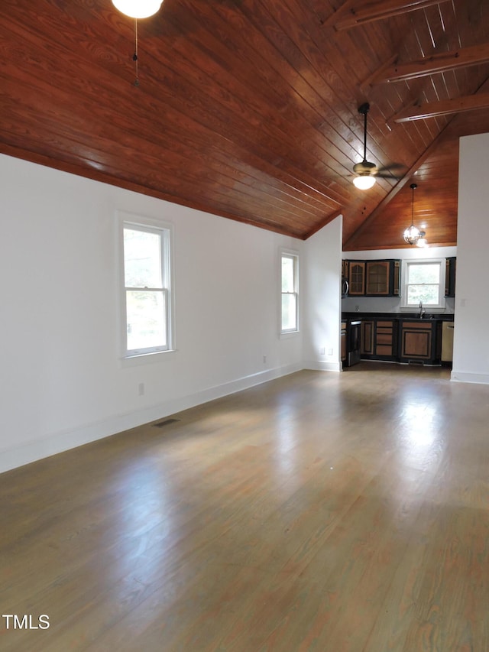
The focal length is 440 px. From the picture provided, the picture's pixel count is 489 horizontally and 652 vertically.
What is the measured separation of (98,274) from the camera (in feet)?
12.9

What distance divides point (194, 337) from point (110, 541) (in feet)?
10.0

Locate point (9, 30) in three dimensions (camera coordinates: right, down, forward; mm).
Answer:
(-1273, -1602, 2389)

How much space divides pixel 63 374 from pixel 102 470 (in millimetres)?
892

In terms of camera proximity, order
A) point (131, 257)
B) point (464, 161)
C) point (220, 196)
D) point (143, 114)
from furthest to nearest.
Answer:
point (464, 161) > point (220, 196) > point (131, 257) > point (143, 114)

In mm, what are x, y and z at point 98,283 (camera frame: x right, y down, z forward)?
(-1306, -375, 3934)

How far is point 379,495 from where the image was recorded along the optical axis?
2.85m

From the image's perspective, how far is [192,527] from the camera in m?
2.46

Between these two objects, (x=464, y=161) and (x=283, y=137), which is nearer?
(x=283, y=137)

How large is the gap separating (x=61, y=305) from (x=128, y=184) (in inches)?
53.8

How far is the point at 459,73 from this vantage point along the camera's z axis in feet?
17.6

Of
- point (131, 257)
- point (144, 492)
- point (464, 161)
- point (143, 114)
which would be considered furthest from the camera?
point (464, 161)

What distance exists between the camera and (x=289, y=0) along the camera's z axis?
3.17 metres

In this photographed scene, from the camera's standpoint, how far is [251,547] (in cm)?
227

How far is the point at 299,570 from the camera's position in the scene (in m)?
2.07

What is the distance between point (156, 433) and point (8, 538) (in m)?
1.86

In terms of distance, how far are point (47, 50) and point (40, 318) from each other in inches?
72.4

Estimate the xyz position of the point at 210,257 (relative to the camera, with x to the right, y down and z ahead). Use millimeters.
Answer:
(-421, -841, 5453)

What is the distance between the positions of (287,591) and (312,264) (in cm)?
641

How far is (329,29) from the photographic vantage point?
3631mm

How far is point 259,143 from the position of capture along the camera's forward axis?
14.9 feet

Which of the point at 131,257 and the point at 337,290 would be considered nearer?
the point at 131,257
